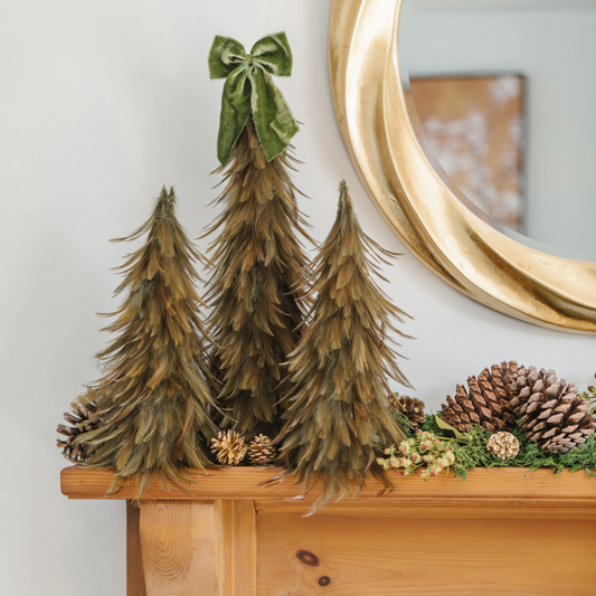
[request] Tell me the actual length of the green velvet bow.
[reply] 5.9 in
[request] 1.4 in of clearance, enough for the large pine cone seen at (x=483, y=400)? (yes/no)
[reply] no
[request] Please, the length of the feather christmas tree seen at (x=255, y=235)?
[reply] 18.9 in
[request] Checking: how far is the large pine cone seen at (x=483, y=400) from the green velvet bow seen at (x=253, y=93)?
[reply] 18.6 in
